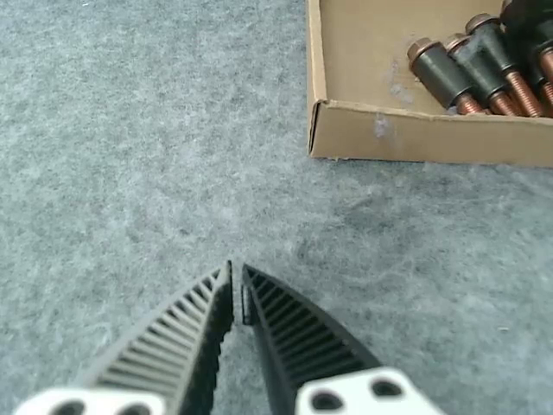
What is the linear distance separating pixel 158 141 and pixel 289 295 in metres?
0.126

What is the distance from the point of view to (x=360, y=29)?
0.763ft

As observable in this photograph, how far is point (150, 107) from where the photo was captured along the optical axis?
0.214m

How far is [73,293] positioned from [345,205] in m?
0.128

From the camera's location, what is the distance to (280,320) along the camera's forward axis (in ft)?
0.346

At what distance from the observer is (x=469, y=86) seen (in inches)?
7.79

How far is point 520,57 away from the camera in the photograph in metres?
0.199

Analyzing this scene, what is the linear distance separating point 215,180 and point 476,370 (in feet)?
0.456

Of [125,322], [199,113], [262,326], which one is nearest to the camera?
[262,326]

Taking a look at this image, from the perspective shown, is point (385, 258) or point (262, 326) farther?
point (385, 258)

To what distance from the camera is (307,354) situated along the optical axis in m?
0.092

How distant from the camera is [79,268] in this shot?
6.93 inches

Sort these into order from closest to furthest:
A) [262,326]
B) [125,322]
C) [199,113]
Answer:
[262,326] < [125,322] < [199,113]

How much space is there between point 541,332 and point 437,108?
11.8 centimetres

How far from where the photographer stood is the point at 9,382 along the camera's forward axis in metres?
0.157

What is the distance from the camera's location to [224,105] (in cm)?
21.3

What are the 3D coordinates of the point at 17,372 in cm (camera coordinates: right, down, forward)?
(-10.5, 6.6, 15.8)

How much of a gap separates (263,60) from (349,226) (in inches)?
4.44

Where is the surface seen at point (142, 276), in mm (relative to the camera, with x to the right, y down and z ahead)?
(-59, 30, 174)

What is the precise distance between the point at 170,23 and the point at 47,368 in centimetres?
20.0

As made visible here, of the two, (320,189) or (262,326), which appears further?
(320,189)

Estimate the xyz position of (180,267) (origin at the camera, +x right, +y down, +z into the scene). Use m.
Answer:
(-0.043, 0.026, 0.175)

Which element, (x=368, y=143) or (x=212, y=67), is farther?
(x=212, y=67)
